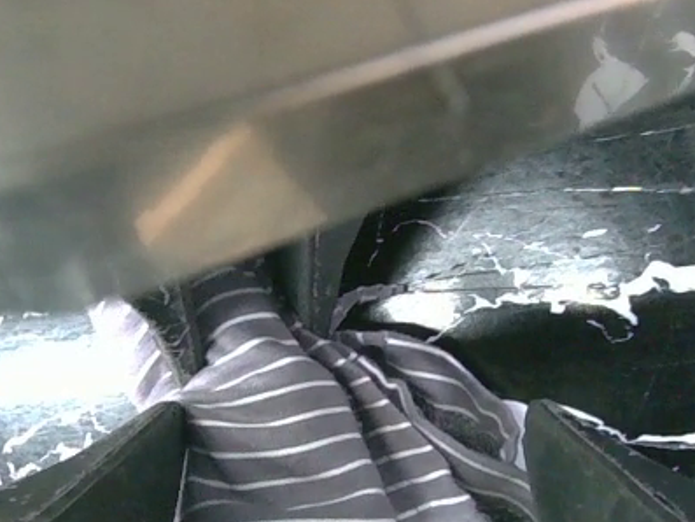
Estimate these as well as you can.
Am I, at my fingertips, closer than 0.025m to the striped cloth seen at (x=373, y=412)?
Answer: yes
